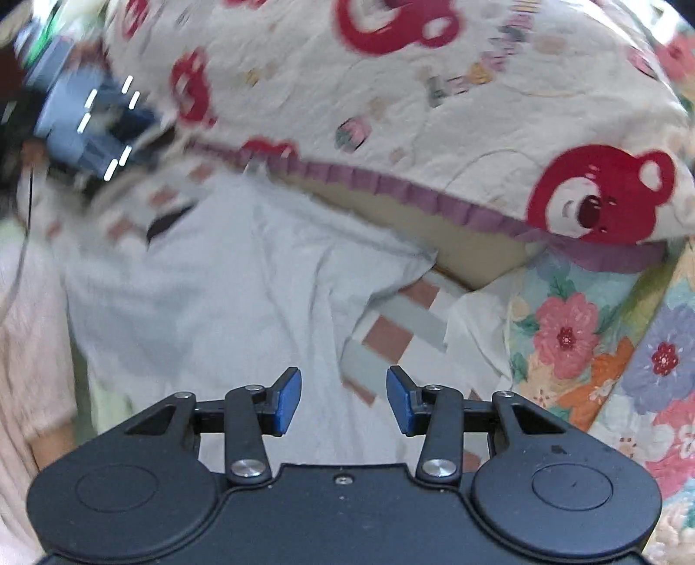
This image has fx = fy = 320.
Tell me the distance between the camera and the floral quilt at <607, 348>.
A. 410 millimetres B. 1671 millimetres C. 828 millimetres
A. 410 millimetres

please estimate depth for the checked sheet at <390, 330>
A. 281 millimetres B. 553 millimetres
B. 553 millimetres

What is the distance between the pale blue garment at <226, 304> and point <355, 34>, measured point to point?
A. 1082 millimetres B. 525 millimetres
B. 525 millimetres

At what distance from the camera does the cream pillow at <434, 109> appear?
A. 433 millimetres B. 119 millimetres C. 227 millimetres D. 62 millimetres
A. 433 millimetres

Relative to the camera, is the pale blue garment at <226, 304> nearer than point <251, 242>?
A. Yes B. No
A. Yes

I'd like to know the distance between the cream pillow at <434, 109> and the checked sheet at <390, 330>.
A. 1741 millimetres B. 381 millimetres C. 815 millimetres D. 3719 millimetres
B. 381 millimetres

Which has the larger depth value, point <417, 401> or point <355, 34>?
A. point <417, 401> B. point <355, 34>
B. point <355, 34>

